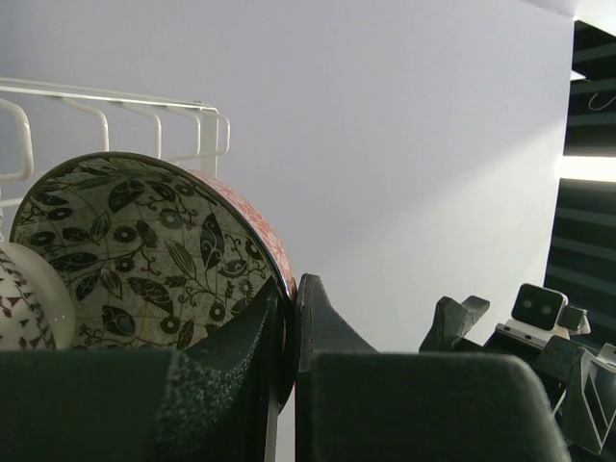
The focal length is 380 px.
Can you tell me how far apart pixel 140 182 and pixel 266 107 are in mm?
426

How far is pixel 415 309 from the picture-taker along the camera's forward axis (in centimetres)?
70.4

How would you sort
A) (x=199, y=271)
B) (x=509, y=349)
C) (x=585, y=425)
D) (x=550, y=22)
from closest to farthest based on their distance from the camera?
(x=199, y=271)
(x=585, y=425)
(x=509, y=349)
(x=550, y=22)

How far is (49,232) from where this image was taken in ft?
0.518

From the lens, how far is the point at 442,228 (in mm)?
692

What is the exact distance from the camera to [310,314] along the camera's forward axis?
0.100m

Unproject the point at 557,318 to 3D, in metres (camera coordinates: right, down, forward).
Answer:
(0.246, 0.082, 0.374)

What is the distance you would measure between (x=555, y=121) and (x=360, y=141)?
0.434 metres

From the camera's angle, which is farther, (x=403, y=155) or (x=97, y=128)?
(x=403, y=155)

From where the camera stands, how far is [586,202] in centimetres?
165.2

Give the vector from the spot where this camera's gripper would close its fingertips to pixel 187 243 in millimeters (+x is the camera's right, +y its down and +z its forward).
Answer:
(-50, -15, 24)

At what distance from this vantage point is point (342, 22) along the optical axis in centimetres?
56.5

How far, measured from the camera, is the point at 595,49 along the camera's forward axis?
169.3 cm

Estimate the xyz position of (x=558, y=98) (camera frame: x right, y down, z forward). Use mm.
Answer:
(487, -271, 735)

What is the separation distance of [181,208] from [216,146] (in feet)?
0.517

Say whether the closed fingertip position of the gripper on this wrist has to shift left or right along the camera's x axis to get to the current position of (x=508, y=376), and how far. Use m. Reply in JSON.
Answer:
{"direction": "right", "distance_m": 0.025}

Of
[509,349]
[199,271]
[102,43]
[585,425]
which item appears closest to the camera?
[199,271]

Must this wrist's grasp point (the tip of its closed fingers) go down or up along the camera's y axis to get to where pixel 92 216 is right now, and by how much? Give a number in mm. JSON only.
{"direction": "up", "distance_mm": 27}

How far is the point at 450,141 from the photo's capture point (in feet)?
2.182

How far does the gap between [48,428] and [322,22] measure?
62.2 centimetres

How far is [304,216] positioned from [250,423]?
1.782ft

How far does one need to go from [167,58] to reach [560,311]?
55.1 centimetres

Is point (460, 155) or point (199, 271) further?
point (460, 155)

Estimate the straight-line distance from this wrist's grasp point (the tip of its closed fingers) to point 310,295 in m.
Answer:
0.033

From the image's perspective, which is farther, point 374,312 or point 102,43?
point 374,312

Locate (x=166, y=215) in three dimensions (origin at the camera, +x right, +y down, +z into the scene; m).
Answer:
(-0.065, -0.009, 0.168)

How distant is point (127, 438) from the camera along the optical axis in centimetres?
3.0
